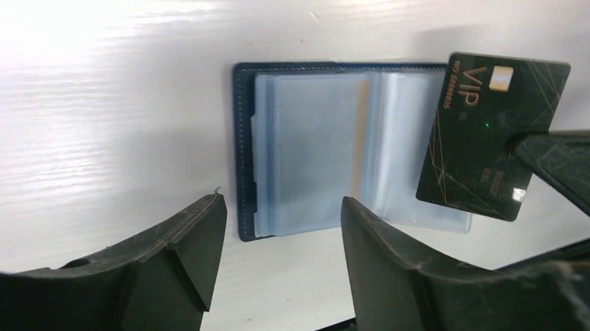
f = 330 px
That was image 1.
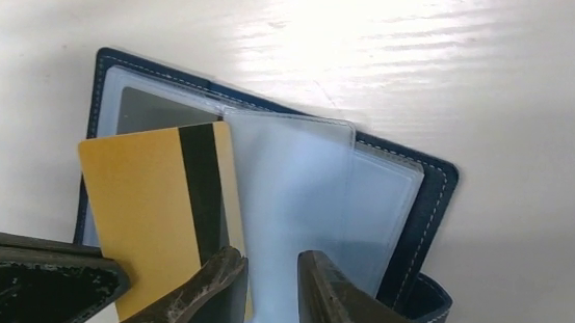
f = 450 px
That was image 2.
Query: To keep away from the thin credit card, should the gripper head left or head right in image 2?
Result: Right
